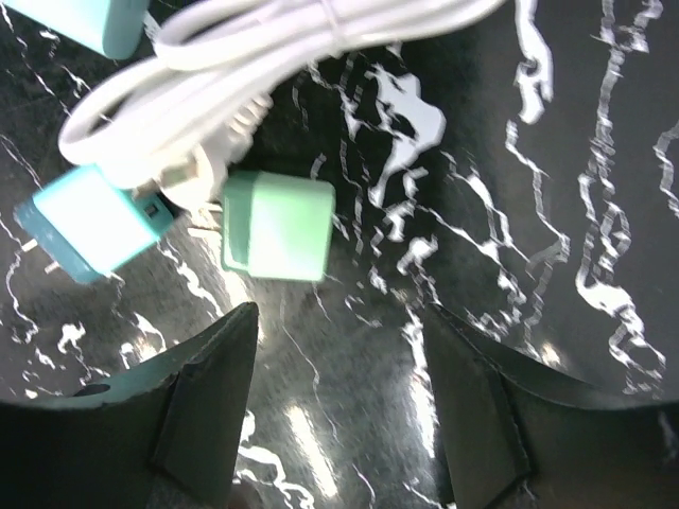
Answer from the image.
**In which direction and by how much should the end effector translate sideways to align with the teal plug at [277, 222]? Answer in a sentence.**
That's 2.5 centimetres left.

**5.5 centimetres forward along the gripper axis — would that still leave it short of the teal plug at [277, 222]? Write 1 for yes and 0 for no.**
0

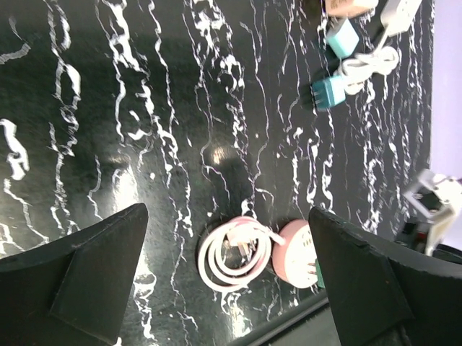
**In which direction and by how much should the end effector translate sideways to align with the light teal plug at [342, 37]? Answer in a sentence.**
That's 17.1 centimetres right.

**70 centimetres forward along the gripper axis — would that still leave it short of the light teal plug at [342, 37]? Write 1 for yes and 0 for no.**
0

